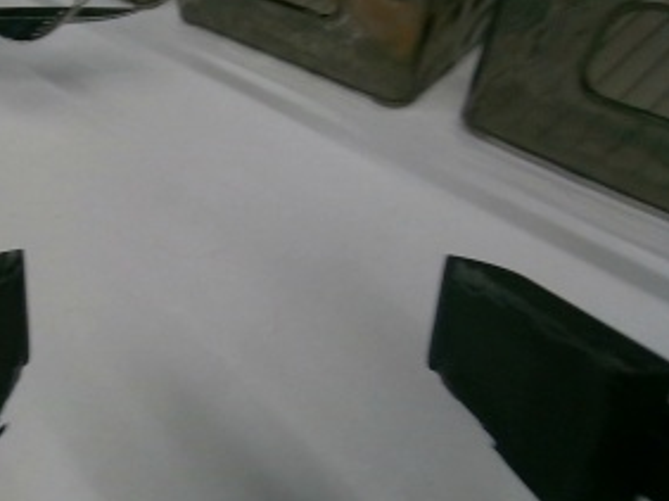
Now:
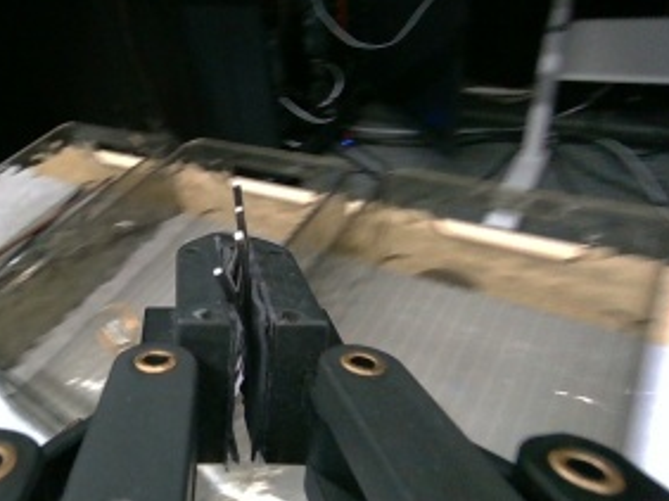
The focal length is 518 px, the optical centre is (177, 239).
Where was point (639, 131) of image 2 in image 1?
out of view
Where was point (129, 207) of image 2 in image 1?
out of view
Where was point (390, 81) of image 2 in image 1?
out of view
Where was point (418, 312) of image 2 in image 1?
out of view
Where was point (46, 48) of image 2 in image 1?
out of view
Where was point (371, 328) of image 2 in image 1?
out of view
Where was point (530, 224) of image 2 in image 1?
out of view
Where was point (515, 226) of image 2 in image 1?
out of view
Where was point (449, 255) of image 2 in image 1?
out of view
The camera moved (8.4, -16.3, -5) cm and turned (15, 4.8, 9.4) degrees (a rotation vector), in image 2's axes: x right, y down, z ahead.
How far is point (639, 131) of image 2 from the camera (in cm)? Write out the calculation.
In image 1: out of view, so can't triangulate
Depth ≈ 141.7 cm
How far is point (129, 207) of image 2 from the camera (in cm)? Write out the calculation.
In image 1: out of view, so can't triangulate
Depth ≈ 42.7 cm
